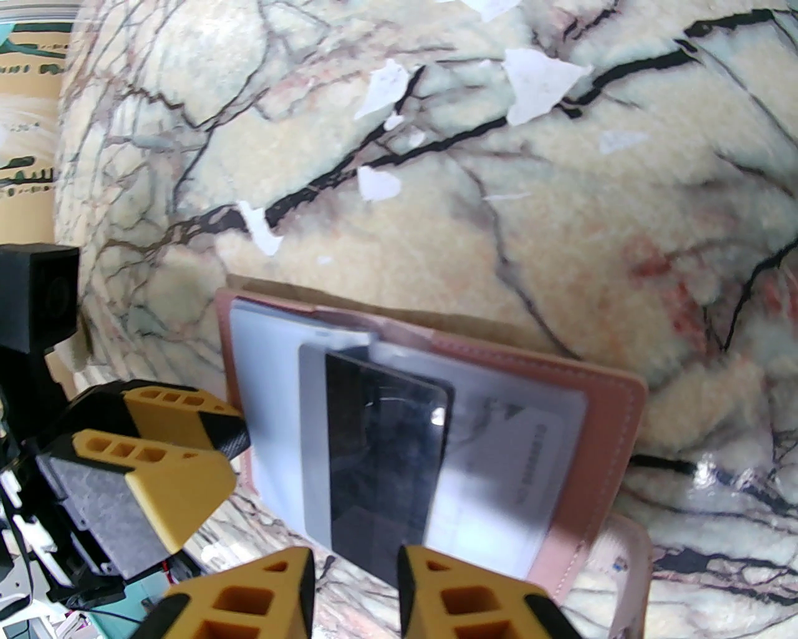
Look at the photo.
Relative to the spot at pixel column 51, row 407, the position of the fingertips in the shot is lower.
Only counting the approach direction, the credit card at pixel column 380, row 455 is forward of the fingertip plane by 3 centimeters.
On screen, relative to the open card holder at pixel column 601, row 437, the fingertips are lower.
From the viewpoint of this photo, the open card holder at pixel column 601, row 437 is 8 centimeters away.
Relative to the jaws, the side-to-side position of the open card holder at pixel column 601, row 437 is 5 centimeters to the right.
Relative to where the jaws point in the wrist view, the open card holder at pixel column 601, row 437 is 2 centimeters up.
